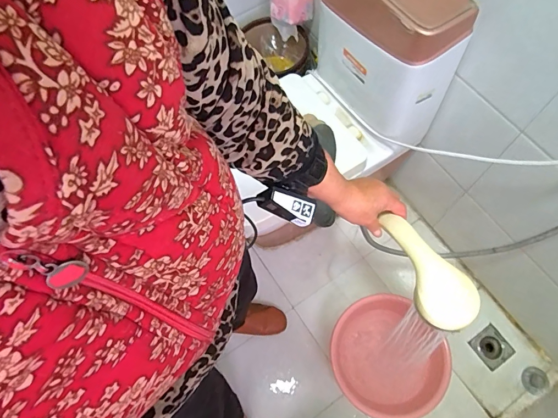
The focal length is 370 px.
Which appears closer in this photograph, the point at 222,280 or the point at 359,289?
the point at 222,280

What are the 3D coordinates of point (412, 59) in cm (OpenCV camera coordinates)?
(27.1, -30.5, 74.6)

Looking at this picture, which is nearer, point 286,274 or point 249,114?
point 249,114

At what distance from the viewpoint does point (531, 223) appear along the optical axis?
35.44 inches

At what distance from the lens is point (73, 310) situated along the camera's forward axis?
0.175 metres

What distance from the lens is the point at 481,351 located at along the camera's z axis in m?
1.192

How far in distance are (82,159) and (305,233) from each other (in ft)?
4.048

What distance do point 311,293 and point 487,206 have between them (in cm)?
61.1

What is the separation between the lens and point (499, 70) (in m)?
0.771

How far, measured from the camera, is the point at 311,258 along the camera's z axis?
4.330 feet

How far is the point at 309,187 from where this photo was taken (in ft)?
1.506

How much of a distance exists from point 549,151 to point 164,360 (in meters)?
0.825

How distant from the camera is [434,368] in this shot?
107.1 centimetres

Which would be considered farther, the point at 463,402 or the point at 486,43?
the point at 463,402

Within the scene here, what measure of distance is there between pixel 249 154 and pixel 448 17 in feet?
1.793

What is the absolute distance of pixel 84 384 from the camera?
19.2cm

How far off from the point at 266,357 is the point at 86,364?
1.085 meters

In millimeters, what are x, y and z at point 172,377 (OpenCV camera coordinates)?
(-72, 114, 255)

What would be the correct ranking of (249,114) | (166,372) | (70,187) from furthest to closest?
(249,114) → (166,372) → (70,187)

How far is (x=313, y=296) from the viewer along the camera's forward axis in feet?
4.161

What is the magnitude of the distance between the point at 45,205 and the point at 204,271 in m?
0.134

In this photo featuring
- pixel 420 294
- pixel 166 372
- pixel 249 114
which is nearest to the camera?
pixel 166 372

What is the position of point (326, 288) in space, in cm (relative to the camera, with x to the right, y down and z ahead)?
(16.4, 27.4, 127.6)
